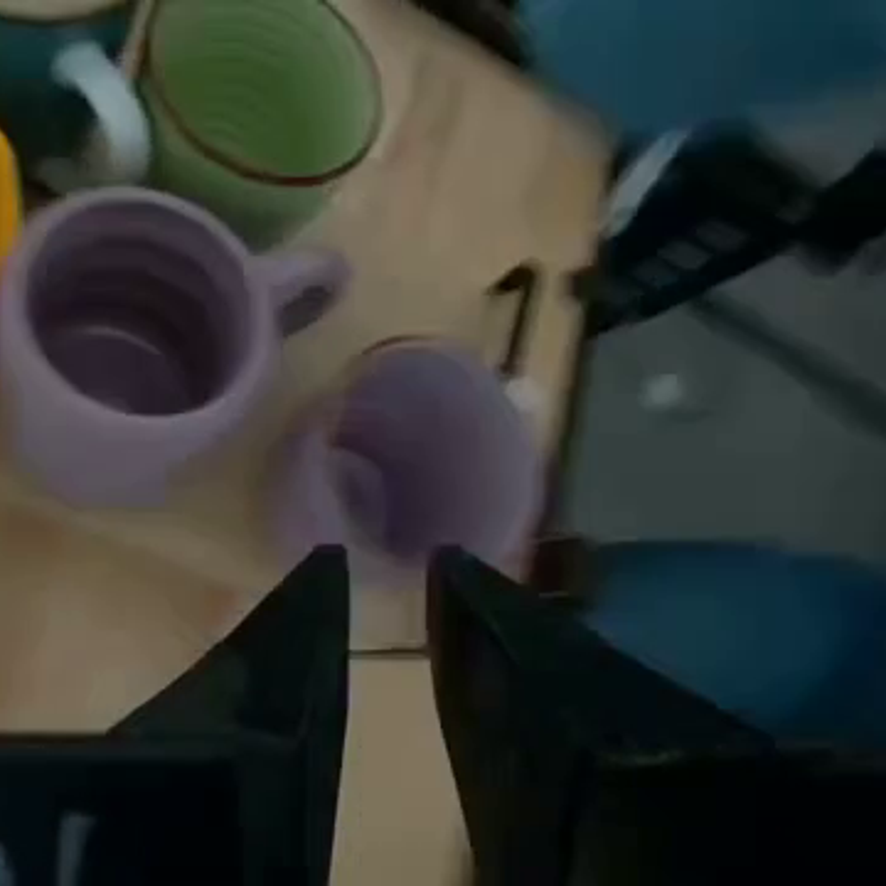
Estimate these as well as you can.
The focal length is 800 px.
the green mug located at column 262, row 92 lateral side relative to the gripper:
left
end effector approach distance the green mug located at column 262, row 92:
23.6 cm
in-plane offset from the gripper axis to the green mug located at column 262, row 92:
left: 3.6 cm, up: 8.0 cm
